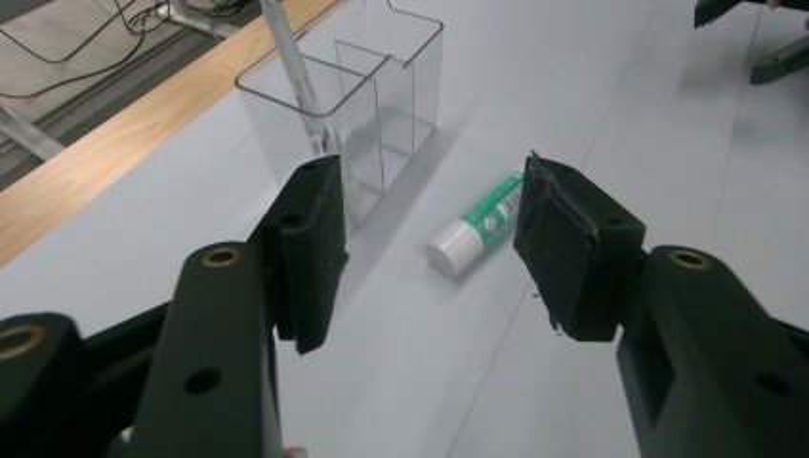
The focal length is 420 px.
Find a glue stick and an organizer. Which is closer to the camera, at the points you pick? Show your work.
Glue stick: at (464, 237), depth ~ 24.4 cm
Organizer: at (367, 90), depth ~ 21.3 cm
Depths: 21.3 < 24.4
Closer: organizer
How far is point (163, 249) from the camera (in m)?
0.275
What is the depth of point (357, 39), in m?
0.285
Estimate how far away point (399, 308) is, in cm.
24.5
